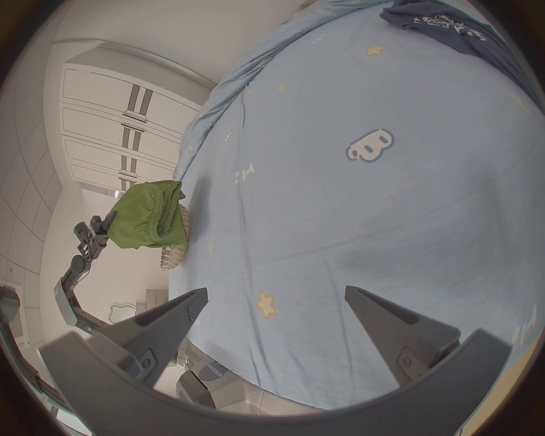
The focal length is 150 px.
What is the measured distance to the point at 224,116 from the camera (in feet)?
1.854

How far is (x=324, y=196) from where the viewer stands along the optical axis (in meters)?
0.161

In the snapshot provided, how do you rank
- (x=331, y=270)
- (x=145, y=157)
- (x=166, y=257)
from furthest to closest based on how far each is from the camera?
(x=145, y=157)
(x=166, y=257)
(x=331, y=270)

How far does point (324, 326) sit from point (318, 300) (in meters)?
0.029

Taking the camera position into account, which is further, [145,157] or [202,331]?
[145,157]

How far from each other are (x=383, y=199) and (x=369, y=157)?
0.049 m

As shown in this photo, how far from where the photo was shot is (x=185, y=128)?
3.546ft

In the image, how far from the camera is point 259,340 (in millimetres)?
180

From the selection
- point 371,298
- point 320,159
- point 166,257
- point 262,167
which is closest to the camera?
point 371,298

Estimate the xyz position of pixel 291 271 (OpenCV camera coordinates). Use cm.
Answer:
(2.3, 6.4, 17.2)

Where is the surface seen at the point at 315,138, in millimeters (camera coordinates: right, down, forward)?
(60, -112, 185)

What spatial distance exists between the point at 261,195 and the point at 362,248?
17.2 cm

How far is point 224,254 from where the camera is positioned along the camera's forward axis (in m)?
0.291

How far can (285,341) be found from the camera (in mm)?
152

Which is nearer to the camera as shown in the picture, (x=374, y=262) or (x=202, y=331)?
(x=374, y=262)

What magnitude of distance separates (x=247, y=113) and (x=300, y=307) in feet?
1.589

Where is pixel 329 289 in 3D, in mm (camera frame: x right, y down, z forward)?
(58, 71, 134)

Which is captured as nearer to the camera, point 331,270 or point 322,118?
point 331,270

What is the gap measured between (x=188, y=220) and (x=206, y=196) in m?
0.147

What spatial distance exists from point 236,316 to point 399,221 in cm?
27.2

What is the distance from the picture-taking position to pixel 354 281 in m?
0.119

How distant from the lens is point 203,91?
104.0 cm

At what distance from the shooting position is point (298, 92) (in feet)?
0.764
